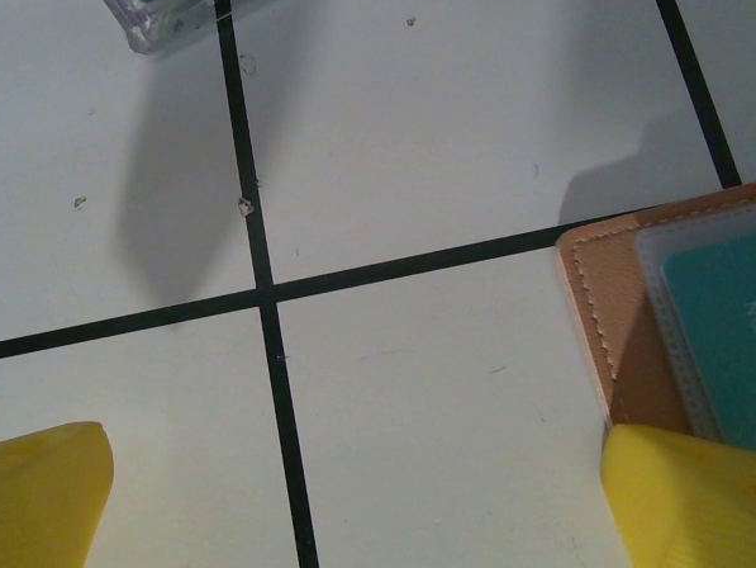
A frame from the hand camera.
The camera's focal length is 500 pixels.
Pointing the TCP at the teal card @ (x=709, y=279) means moving it in the image up.
To line the gripper up with the teal card @ (x=709, y=279), it needs to move 7 cm to the right.
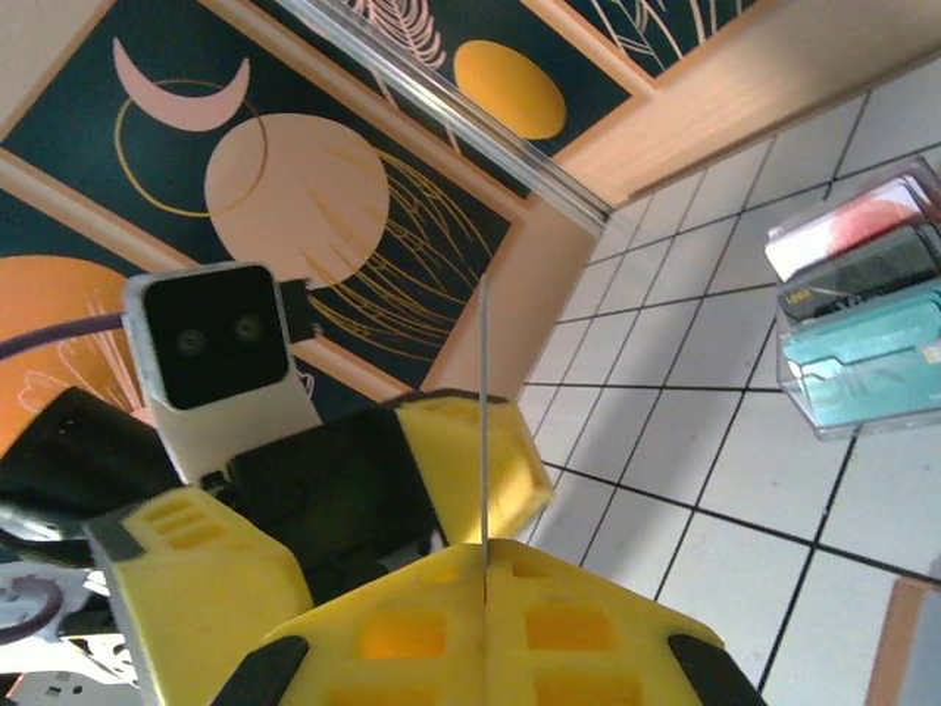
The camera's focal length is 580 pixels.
To line the gripper up with the teal credit card @ (x=868, y=366), it needs to move 22 cm to the right.
